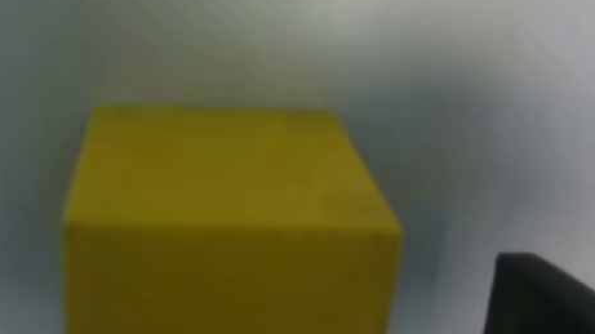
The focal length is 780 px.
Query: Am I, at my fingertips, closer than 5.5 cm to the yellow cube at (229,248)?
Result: yep
